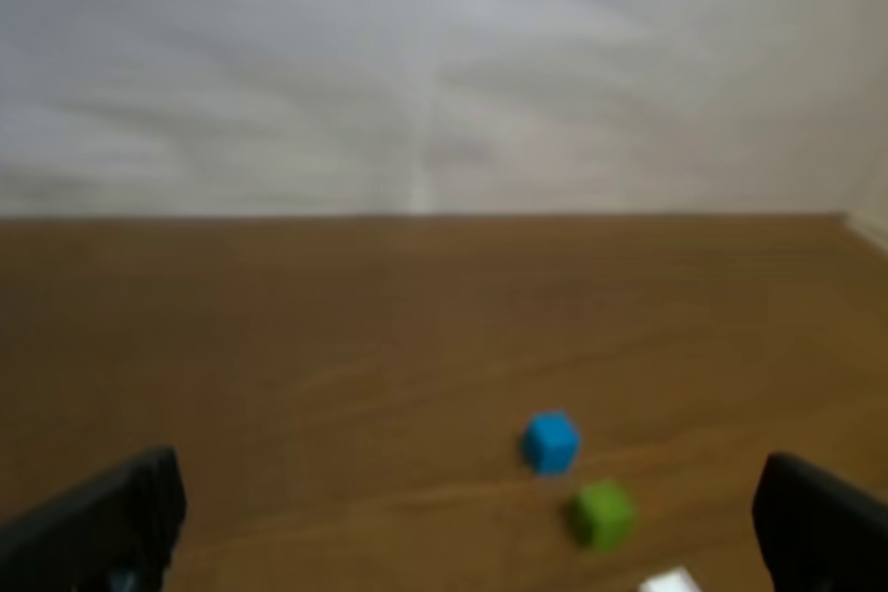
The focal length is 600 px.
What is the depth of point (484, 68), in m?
0.648
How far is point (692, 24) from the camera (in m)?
0.717
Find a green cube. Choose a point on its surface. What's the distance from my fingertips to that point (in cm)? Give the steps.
Where the fingertips would meet: at (462, 488), depth ≈ 9.6 cm
Green cube: at (603, 508), depth ≈ 34.5 cm
Forward = object depth - fingertip depth = 34.5 - 9.6 = 24.9 cm
Right of the fingertips ≈ 8.3 cm
Down from the fingertips ≈ 10.4 cm
Straight-line distance = √(forward² + right² + down²) = √(24.9² + 8.3² + 10.4²) = 28.2 cm
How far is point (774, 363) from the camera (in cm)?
56.7
